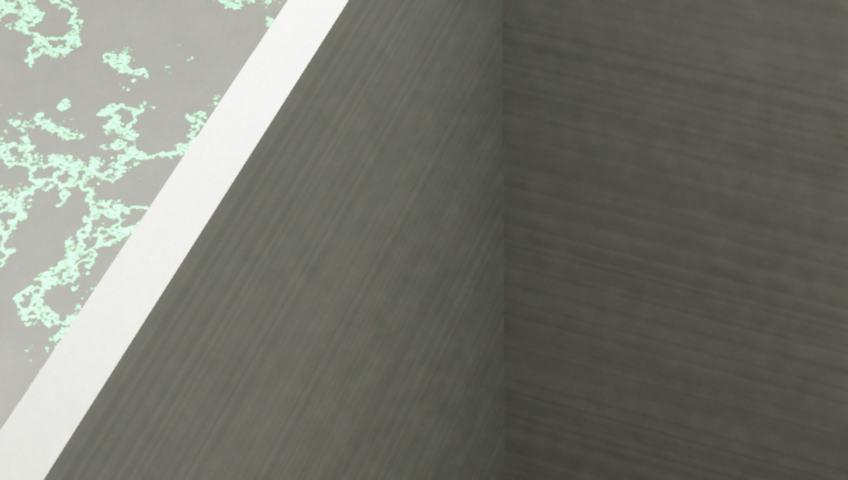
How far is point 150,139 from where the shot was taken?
1663 millimetres

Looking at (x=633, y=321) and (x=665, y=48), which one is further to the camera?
(x=633, y=321)

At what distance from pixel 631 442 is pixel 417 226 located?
11.8cm

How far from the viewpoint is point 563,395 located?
439mm

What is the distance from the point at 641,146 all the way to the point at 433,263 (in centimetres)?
4.8

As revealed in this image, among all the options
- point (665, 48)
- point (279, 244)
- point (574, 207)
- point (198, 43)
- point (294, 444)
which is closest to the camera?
point (279, 244)

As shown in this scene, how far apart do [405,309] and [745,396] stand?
9.9 cm

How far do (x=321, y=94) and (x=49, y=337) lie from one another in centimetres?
126.4

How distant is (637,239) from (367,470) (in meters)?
0.080

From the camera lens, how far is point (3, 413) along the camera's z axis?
4.792 ft

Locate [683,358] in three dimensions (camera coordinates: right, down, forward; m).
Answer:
(0.055, 0.025, 0.415)

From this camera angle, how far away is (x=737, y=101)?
359 millimetres

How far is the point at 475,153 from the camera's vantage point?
371mm

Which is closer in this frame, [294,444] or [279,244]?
[279,244]

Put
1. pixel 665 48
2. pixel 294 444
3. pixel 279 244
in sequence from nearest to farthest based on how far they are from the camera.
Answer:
pixel 279 244
pixel 294 444
pixel 665 48

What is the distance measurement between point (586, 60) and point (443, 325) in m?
0.059

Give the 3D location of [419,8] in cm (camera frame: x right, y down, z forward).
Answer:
(-0.1, -3.8, 31.6)

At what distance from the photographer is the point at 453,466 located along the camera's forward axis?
41.7 centimetres

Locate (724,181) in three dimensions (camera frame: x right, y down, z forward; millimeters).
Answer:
(58, -11, 374)

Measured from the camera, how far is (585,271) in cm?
40.7

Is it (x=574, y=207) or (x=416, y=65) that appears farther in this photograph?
(x=574, y=207)

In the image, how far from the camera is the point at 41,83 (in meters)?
1.718

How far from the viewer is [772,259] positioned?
0.384 m
